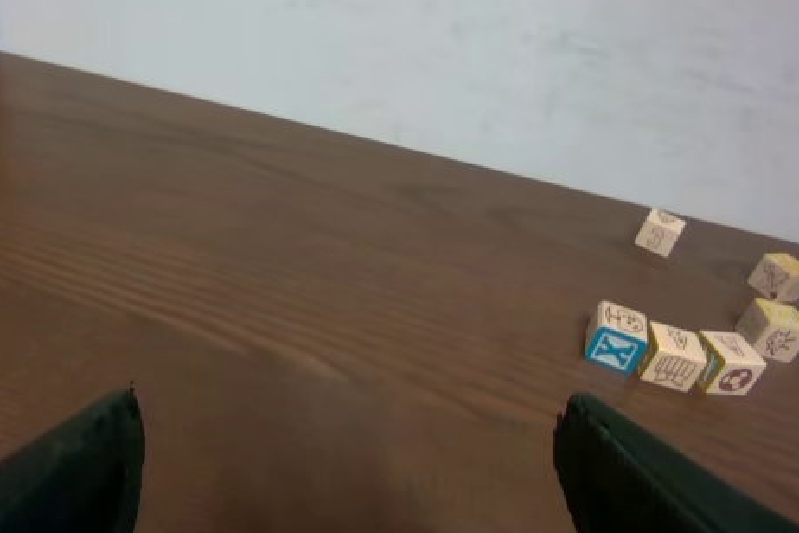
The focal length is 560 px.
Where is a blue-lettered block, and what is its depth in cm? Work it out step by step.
Pixel: (614, 333)
Edges: (607, 366), (626, 308)
Size in the image = √((626 - 607)² + (366 - 308)²) = 61 px
Actual size ≈ 4.0 cm
Depth = focal length · actual size / size in the image = 560 · 4.0 / 61 = 36.7 cm
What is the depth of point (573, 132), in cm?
57.2
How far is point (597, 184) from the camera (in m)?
0.591
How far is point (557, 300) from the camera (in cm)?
42.6
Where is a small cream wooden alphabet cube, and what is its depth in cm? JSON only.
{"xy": [780, 279], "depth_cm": 46.7}
